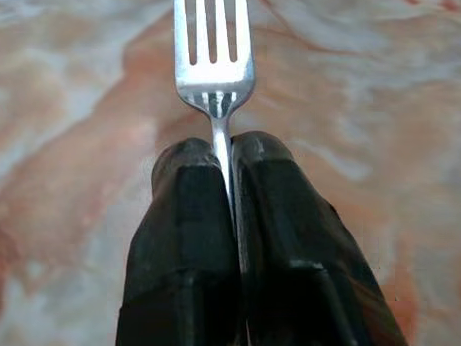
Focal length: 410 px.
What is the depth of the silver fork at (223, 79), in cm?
11.9
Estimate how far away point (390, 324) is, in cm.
6.3
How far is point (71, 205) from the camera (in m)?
0.149
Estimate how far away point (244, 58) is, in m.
0.118
